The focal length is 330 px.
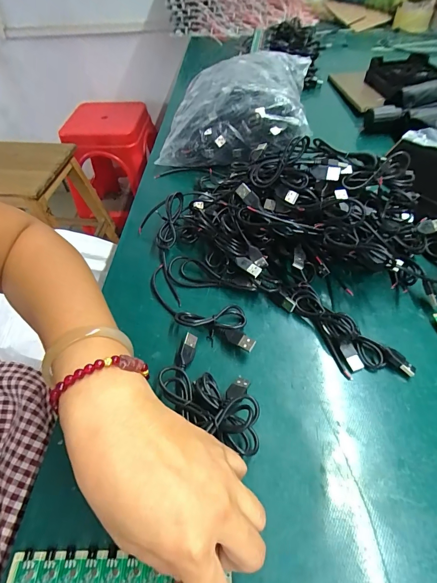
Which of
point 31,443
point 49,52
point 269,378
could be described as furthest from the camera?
point 49,52

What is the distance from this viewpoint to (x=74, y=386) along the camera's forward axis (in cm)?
19.0

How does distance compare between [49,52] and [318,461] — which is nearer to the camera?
[318,461]

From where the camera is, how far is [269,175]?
0.368 m

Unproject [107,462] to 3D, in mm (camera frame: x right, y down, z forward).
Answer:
(-57, 88, 169)

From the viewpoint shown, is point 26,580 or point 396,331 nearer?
point 26,580

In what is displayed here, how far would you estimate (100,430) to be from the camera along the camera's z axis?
176 mm

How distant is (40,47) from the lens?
114.1 centimetres

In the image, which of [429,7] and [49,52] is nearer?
[429,7]

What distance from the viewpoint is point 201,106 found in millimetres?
498

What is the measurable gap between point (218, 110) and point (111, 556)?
0.508 metres

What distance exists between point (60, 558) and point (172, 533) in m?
0.116

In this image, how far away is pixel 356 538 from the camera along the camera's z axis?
0.226m

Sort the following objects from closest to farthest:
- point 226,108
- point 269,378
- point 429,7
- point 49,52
1. point 269,378
2. point 226,108
3. point 429,7
4. point 49,52

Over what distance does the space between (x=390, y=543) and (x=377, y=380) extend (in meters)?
0.121

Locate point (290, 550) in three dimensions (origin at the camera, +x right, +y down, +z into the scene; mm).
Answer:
(49, 175, 222)

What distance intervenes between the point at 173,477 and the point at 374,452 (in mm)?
176

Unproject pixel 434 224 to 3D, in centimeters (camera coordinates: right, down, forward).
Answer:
(22.7, -7.0, 34.3)

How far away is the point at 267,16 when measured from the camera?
0.950 meters

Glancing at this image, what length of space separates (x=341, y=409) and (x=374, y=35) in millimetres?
1138

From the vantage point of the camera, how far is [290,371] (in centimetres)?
30.7

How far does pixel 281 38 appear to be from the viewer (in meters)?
0.748

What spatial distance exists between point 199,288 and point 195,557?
246mm
